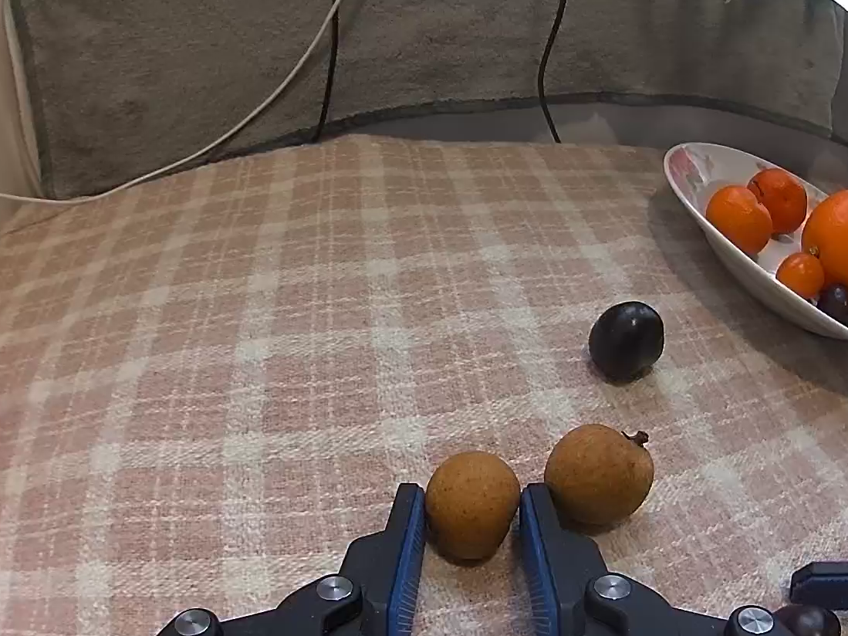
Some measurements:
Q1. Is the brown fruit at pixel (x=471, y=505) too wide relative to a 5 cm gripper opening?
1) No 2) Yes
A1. 1

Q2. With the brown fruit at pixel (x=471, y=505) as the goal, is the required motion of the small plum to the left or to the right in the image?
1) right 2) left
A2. 2

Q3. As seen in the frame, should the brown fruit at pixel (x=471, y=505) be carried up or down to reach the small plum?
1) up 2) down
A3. 1

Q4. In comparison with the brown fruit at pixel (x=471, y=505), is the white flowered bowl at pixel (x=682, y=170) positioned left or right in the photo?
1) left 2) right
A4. 2

